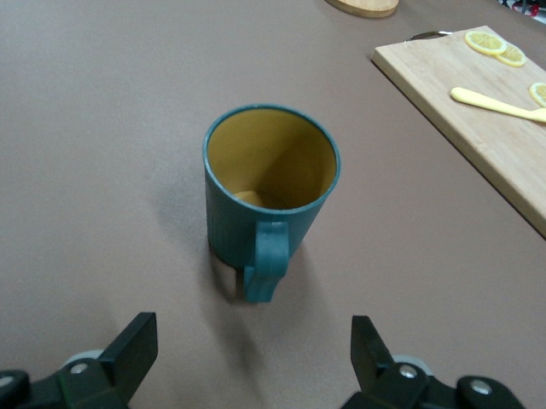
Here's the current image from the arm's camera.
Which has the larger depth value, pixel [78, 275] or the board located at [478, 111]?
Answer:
board located at [478, 111]
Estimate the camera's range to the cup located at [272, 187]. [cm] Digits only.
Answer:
28.2
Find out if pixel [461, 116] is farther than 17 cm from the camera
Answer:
Yes.
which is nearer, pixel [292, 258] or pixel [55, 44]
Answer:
pixel [292, 258]
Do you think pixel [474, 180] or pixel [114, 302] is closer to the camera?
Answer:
pixel [114, 302]
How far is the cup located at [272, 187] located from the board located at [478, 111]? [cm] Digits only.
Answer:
28.5
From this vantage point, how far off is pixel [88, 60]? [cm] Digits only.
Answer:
34.6
